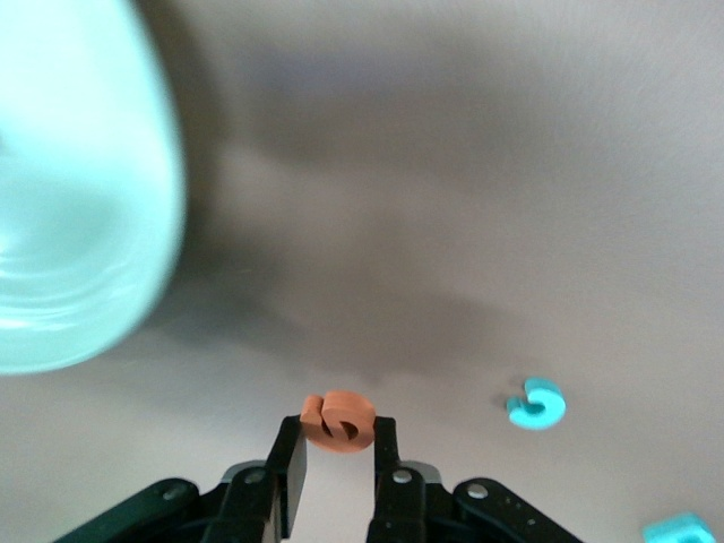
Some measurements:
Q: In this picture, how far from the camera is the green plate at (68, 204) in mm? Reply in plain English.
A: 150 mm, roughly.
Q: the depth at the point at (27, 325) in mm? Reply in plain English.
A: The point at (27, 325) sits about 171 mm away.
Q: Distance of the point at (74, 86) from the lens in mm? Reply in plain English.
A: 128 mm or so.
Q: What's the camera depth reading for the point at (531, 419) in mm? Reply in plain English.
A: Depth: 195 mm.
Q: Depth estimate for the point at (416, 375), please. Answer in mm. Reply in plain English.
A: Looks like 193 mm.
Q: Between the green plate at (68, 204) and the point at (416, 375), what's the distance in mm? Reply in plain English.
A: About 149 mm, straight-line.
Q: What distance is there between the point at (639, 112) and the point at (648, 509) in mm? Reply in plain English.
A: The distance is about 216 mm.
